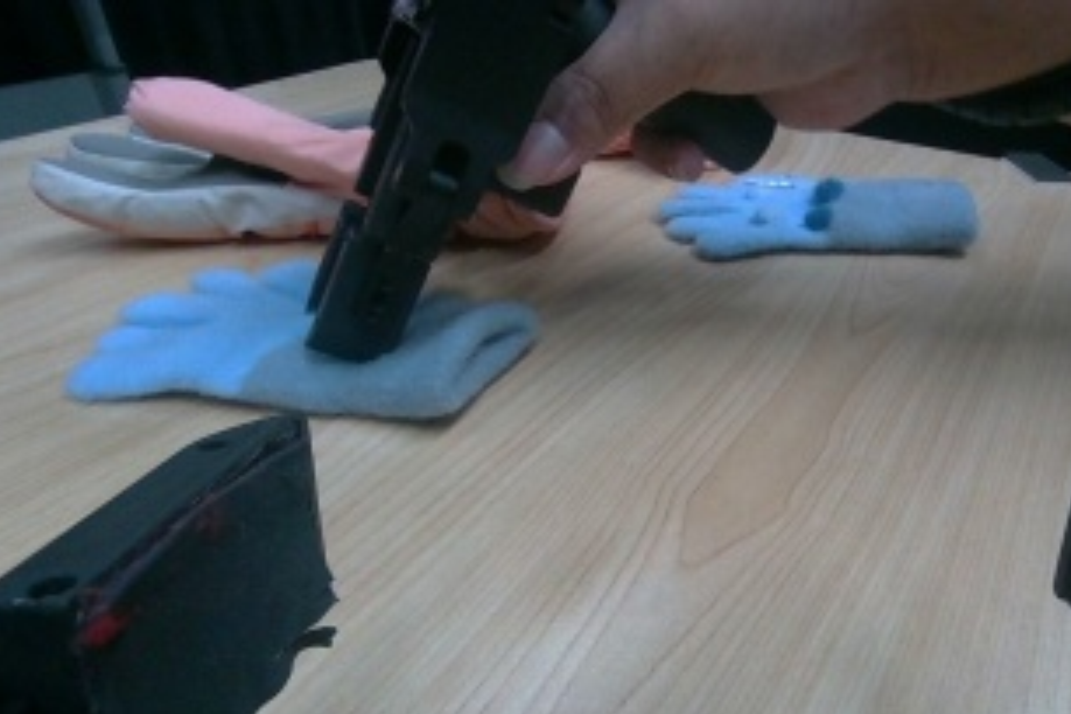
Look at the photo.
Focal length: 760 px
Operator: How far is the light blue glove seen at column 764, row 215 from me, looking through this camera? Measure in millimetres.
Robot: 337 mm.
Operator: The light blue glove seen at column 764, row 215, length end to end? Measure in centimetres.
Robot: 13.4 cm.
